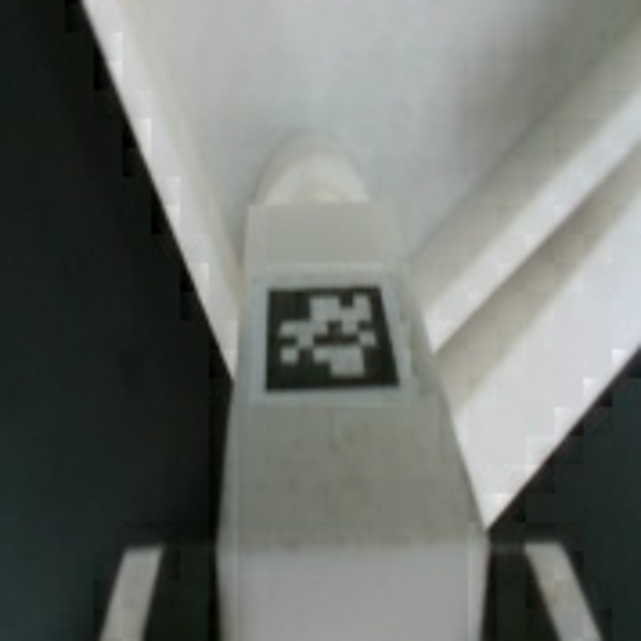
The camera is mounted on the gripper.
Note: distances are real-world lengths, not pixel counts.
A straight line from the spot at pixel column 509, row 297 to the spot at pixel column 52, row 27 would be 12.7 centimetres long.
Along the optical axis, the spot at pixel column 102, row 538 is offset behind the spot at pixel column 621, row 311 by 2.6 centimetres.
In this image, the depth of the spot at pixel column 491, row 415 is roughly 15.0 centimetres.
